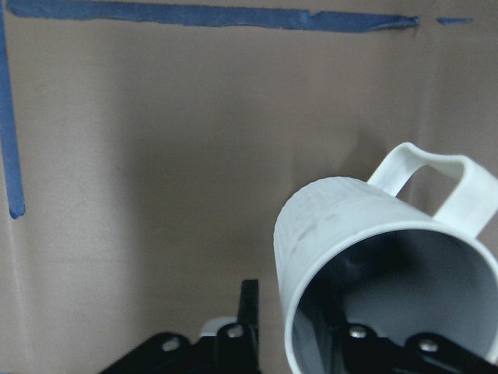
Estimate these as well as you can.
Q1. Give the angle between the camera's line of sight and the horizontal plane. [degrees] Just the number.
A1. 75

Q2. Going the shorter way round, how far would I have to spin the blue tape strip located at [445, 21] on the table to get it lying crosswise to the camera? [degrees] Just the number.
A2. 1

